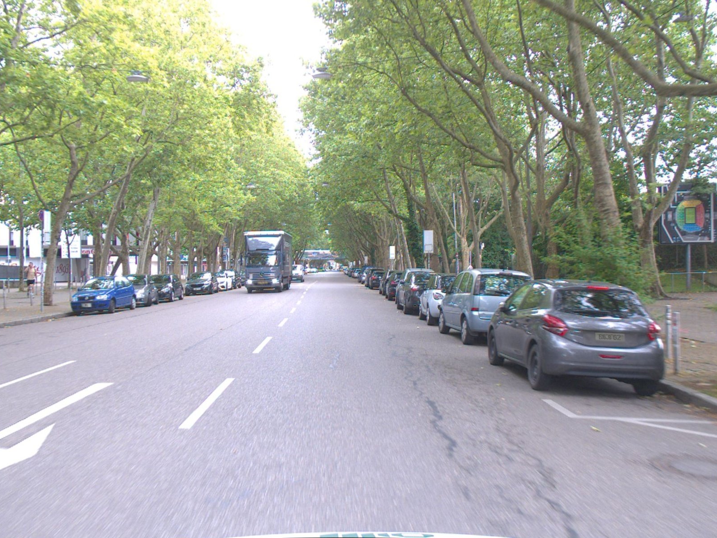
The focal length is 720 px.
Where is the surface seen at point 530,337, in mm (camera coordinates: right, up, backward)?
(2416, -912, -10233)

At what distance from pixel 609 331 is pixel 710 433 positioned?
88.7 inches

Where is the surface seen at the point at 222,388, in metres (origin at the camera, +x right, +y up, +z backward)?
(-1.69, -1.42, -8.95)

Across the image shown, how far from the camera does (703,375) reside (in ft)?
34.5

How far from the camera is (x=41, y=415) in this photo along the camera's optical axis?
23.7ft

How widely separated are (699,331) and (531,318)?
8517 mm

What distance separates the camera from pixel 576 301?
9638 millimetres

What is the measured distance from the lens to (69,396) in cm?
833

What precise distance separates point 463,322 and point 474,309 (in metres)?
1.21

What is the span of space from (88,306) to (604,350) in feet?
74.4

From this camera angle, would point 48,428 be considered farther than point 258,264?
No

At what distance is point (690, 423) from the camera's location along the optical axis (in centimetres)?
789

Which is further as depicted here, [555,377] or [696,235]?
[696,235]

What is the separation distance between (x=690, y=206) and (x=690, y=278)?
332 centimetres

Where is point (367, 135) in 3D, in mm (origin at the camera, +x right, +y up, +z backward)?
(382, 5378, -30599)

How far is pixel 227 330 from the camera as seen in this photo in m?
18.0

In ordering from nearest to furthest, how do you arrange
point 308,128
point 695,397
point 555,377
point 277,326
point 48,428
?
1. point 48,428
2. point 695,397
3. point 555,377
4. point 277,326
5. point 308,128

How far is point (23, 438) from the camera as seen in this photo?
6290 millimetres

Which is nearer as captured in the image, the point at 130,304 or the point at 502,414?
the point at 502,414

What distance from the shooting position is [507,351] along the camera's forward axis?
11.9 m

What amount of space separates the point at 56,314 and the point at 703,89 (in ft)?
77.3

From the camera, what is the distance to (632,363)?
9.43 meters

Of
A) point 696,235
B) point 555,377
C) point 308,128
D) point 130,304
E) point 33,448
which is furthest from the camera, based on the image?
point 308,128
